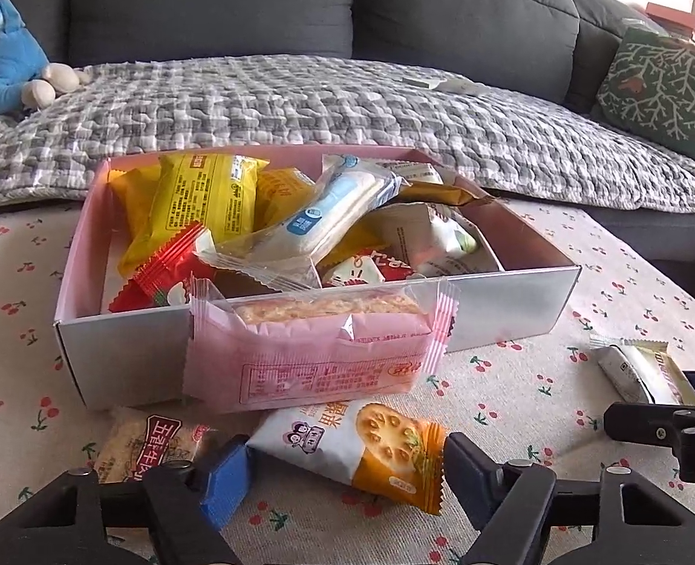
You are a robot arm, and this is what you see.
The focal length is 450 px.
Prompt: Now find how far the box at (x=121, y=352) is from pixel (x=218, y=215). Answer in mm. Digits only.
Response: 86

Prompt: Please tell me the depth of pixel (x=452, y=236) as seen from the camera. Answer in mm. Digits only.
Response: 225

